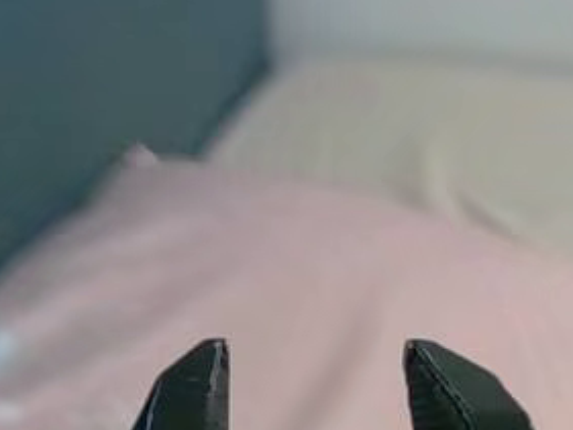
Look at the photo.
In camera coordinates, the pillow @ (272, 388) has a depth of 36 cm.
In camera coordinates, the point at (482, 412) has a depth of 9 cm.
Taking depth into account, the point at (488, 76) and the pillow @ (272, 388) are 56 cm apart.
